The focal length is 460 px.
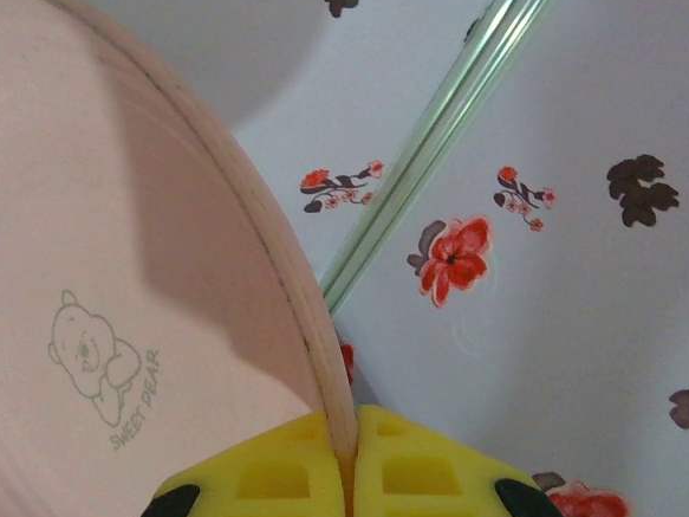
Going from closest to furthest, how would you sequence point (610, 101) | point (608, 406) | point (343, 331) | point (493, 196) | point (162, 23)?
1. point (162, 23)
2. point (610, 101)
3. point (608, 406)
4. point (493, 196)
5. point (343, 331)

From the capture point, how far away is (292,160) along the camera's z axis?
17.14 inches

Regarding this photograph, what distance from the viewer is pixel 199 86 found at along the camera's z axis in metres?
0.331

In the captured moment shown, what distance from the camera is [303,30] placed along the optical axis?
0.339 metres

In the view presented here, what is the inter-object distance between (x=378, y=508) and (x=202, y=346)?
0.228 ft

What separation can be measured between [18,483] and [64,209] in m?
0.114

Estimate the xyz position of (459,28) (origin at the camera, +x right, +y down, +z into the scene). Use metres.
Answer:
(0.105, -0.210, 0.417)

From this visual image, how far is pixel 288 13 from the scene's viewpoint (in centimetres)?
32.4

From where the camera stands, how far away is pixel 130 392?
134mm

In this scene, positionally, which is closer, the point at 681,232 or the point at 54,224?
the point at 54,224

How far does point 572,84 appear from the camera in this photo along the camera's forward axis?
393 millimetres

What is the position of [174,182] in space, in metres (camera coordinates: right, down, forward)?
(-0.037, -0.016, 0.099)

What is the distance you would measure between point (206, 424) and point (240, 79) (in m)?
0.288

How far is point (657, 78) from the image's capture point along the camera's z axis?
1.141 ft

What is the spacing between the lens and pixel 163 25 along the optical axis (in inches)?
11.30

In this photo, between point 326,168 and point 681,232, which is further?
point 326,168

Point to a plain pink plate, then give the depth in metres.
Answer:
(98, 322), 0.133 metres

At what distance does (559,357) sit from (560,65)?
0.262 m
